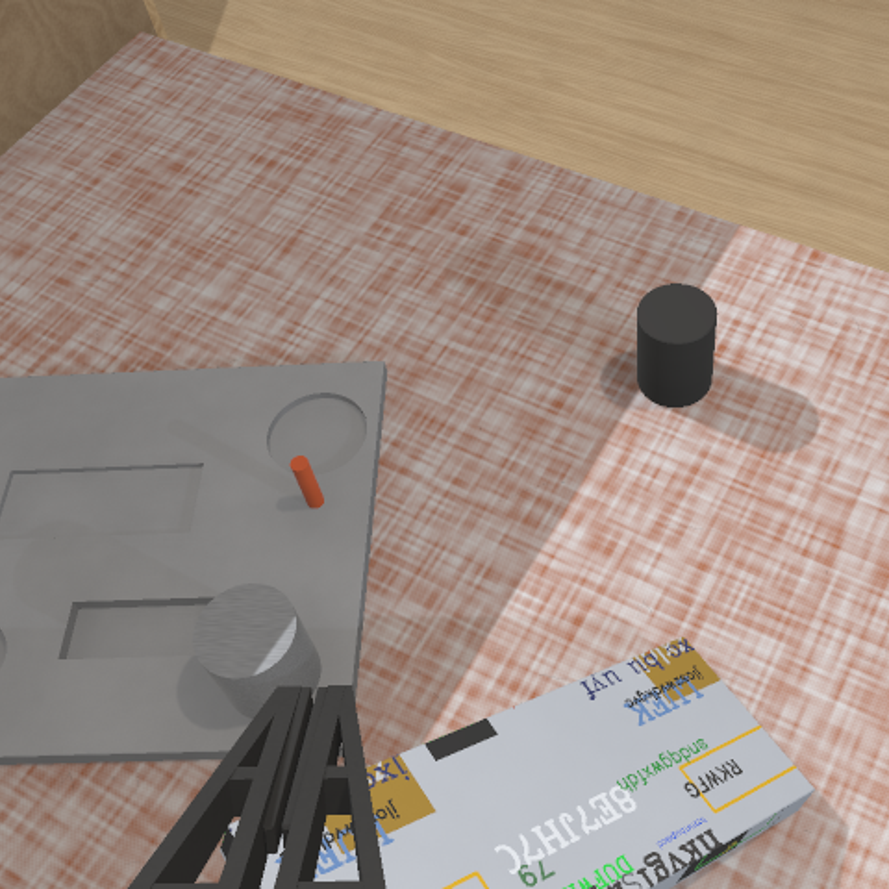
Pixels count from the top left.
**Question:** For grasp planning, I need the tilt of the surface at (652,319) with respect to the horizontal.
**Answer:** 1 deg

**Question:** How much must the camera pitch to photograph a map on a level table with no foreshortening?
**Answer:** 36 deg

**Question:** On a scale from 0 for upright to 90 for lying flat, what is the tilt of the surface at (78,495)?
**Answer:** 90 deg

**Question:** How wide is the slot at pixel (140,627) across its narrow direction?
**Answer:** 3 centimeters

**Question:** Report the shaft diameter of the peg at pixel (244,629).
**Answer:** 4 centimeters

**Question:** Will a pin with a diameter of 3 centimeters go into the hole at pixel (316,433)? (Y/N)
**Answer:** Y

